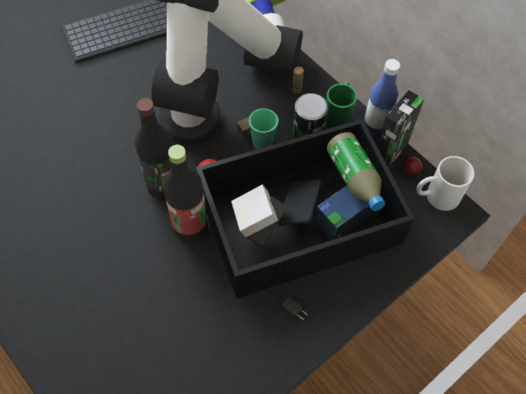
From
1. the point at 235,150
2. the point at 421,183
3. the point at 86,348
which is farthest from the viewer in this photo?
the point at 235,150

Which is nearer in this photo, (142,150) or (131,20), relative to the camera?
(142,150)

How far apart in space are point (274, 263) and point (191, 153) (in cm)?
39.8

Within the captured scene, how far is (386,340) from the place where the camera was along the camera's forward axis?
2.107 m

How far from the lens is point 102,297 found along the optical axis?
1.374 m

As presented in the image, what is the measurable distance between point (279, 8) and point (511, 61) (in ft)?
3.027

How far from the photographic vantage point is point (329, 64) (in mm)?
2202

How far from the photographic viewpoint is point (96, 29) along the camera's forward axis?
1710 mm

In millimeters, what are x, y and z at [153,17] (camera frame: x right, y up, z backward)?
(-286, 467, -1734)

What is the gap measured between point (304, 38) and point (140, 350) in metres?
1.294

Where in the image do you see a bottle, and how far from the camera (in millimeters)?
(356, 169), 1362 millimeters

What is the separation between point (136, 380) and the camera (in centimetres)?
129.2

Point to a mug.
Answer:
(340, 98)

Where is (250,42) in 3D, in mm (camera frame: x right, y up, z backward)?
(-29, 348, -1495)

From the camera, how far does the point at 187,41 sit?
136.0cm

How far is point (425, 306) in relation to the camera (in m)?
2.164

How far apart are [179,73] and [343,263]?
1.750 ft

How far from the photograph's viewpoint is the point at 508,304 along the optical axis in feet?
7.125

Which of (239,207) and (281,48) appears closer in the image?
(239,207)
